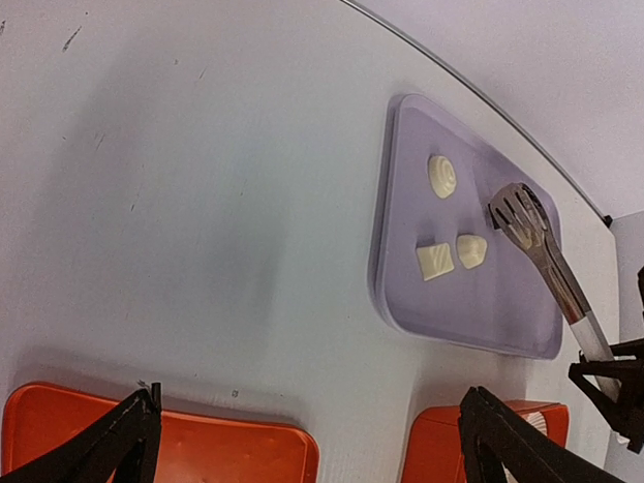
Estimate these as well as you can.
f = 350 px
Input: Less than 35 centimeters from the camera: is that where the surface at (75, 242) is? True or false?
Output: true
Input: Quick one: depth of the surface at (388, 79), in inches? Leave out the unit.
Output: 12.3
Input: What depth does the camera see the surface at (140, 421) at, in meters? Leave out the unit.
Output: 0.080
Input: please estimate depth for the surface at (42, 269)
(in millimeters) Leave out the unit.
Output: 149
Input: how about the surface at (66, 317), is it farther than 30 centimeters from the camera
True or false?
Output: false
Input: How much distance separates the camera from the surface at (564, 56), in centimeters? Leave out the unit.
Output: 33.6
